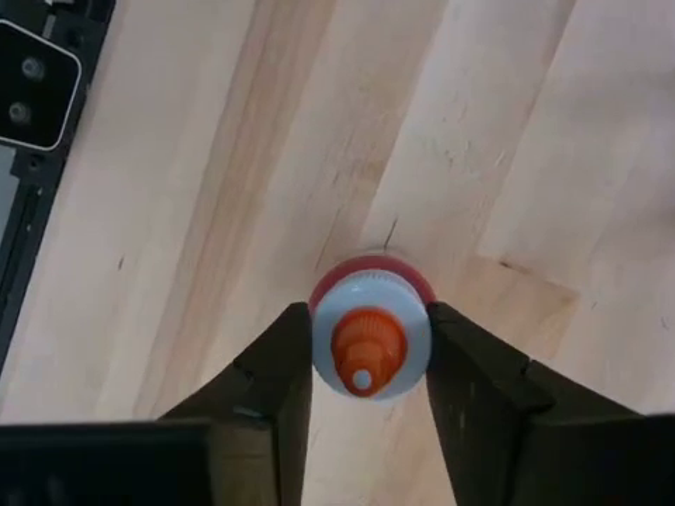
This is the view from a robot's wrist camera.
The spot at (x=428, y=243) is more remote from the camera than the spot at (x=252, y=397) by 12.4 centimeters.
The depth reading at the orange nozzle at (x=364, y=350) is 8.9 centimeters.
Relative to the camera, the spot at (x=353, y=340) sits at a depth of 9.1 centimeters.
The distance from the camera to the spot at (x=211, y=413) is 5.9 centimeters.
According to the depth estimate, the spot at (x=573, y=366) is 18.1 centimeters from the camera.
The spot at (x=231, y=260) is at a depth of 20.0 centimeters.
